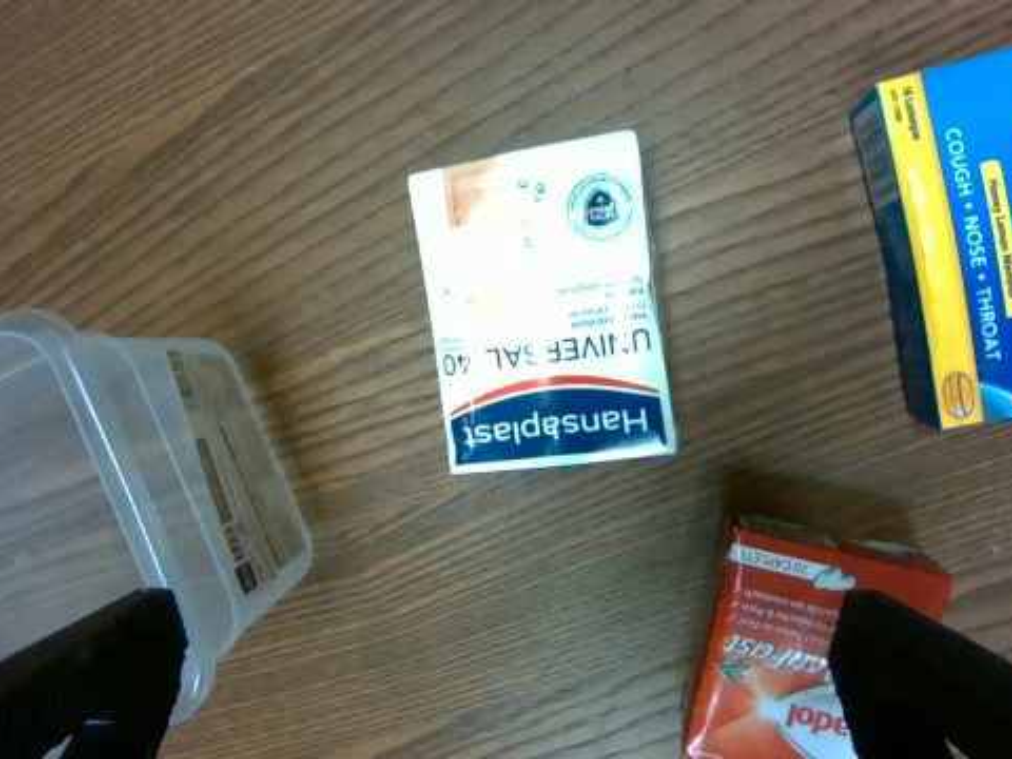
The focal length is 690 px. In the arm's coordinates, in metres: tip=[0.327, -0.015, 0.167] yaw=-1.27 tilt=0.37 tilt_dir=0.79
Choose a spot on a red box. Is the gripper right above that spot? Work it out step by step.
Red box: at (764, 707)
Going straight down, the gripper lands at: (574, 439)
Gap right in the image ~ 0.066 m
Gap up in the image ~ -0.093 m
Image right, in the arm's axes = (cos(yaw), sin(yaw)) = (cos(-1.27), sin(-1.27)) = (0.296, -0.955)
Image up, in the arm's axes = (-sin(yaw), cos(yaw)) = (0.955, 0.296)
Move = gap right * image right + gap up * image up = 0.066 * (0.296, -0.955) + (-0.093) * (0.955, 0.296) = (-0.069, -0.091) m
New position = tip + move = (0.327, -0.015) + (-0.069, -0.091) = (0.258, -0.106) m
Distance to move = sqrt((-0.069)**2 + (-0.091)**2) = 0.114 m
Lined up (within 0.02 m)? 0.114 >= 0.02, so no
